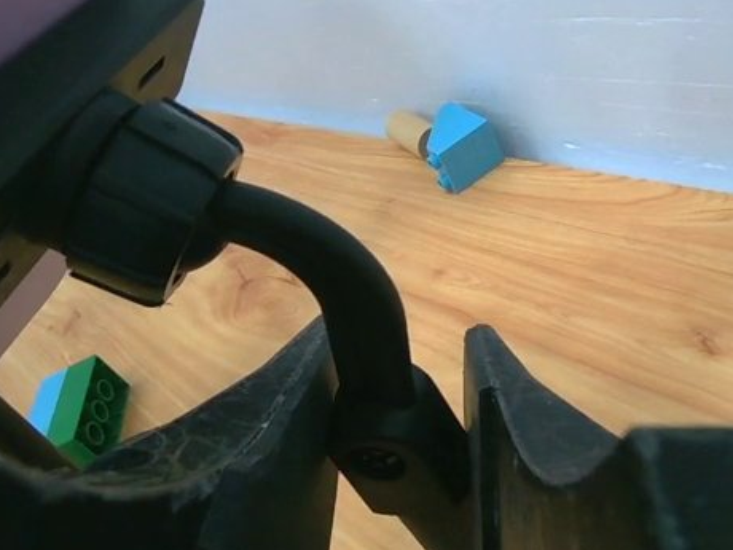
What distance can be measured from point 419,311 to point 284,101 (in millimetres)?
323

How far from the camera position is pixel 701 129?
321 millimetres

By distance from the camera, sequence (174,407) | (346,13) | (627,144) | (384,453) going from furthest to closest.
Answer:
(346,13) > (174,407) > (627,144) > (384,453)

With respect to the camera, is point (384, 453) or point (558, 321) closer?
point (384, 453)

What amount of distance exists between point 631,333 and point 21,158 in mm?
266

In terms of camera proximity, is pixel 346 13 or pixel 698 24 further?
pixel 346 13

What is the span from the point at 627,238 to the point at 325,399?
262 mm

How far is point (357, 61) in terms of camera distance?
0.49 metres

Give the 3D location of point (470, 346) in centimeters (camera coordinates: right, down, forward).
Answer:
(1.9, 1.3, 12.2)

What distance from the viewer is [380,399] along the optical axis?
0.11 meters

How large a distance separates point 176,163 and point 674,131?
0.31 m

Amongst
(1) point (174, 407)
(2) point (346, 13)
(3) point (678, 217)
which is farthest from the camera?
(2) point (346, 13)

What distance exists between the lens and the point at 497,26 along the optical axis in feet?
1.21

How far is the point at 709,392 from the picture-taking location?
25.4cm

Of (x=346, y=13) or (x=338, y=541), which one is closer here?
(x=338, y=541)

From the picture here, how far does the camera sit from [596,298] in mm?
313

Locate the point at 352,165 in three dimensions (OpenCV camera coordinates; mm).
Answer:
(-9, -82, 508)

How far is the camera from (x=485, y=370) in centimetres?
10.5

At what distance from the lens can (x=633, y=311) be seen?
298 mm

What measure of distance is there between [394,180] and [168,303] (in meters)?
0.18

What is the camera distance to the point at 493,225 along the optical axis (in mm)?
386

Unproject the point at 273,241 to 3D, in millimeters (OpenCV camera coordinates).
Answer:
(-13, -5, 97)

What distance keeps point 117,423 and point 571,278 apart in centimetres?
26.6
